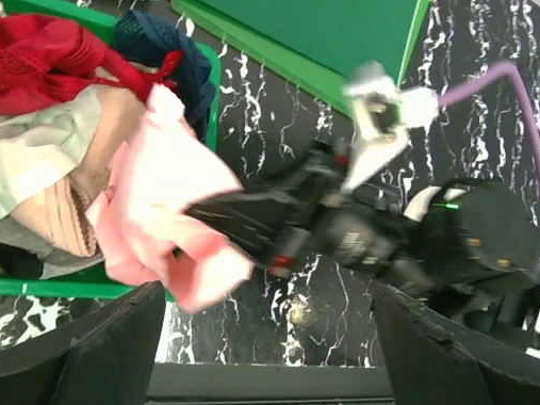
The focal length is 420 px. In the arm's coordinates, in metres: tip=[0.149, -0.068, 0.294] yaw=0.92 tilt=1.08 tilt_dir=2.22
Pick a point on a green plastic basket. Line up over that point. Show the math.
Green plastic basket: at (63, 286)
Where the gripper would land: (139, 298)
Error right in the image ~ -0.067 m
Error up in the image ~ 0.008 m
Image right, in the arm's axes = (cos(yaw), sin(yaw)) = (cos(0.92), sin(0.92)) = (0.606, 0.796)
Image up, in the arm's axes = (-sin(yaw), cos(yaw)) = (-0.796, 0.606)
Move = error right * image right + error up * image up = -0.067 * (0.606, 0.796) + 0.008 * (-0.796, 0.606) = (-0.047, -0.048) m
New position = tip + move = (0.149, -0.068) + (-0.047, -0.048) = (0.102, -0.116) m
Distance to move = sqrt((-0.047)**2 + (-0.048)**2) = 0.067 m
Lined up before moving (within 0.02 m)? 0.067 >= 0.02, so no
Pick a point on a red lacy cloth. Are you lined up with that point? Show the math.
Red lacy cloth: at (31, 57)
Where the gripper would land: (139, 298)
Error right in the image ~ -0.095 m
Error up in the image ~ 0.144 m
Image right, in the arm's axes = (cos(yaw), sin(yaw)) = (cos(0.92), sin(0.92)) = (0.606, 0.796)
Image up, in the arm's axes = (-sin(yaw), cos(yaw)) = (-0.796, 0.606)
Move = error right * image right + error up * image up = -0.095 * (0.606, 0.796) + 0.144 * (-0.796, 0.606) = (-0.172, 0.012) m
New position = tip + move = (0.149, -0.068) + (-0.172, 0.012) = (-0.023, -0.056) m
Distance to move = sqrt((-0.172)**2 + 0.012**2) = 0.172 m
Lined up (within 0.02 m)? 0.172 >= 0.02, so no
